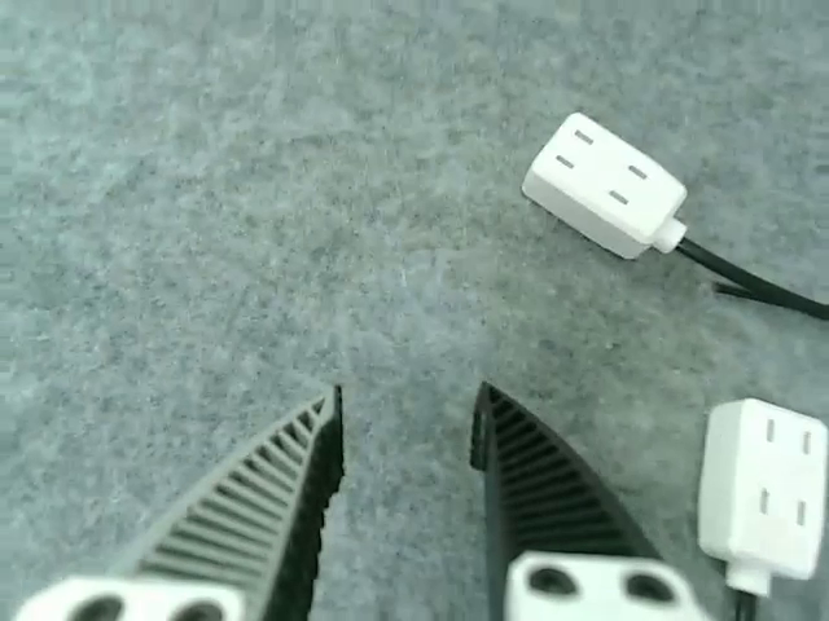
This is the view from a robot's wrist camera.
Operator: Camera-to-plug located at (x=588, y=177) range? Use mm. Just the number.
Robot: 197
Operator: What's the biggest dimension of the plug located at (x=588, y=177)? Use mm. Just the number.
Robot: 56
